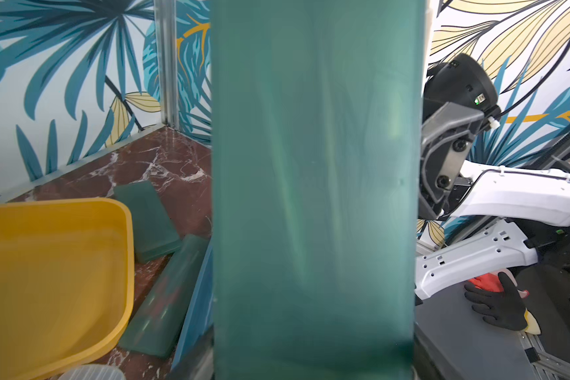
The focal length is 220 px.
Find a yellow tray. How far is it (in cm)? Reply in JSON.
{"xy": [63, 242], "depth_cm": 38.9}
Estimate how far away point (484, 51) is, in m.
0.47
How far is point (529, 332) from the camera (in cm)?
65.6
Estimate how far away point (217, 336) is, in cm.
6.7
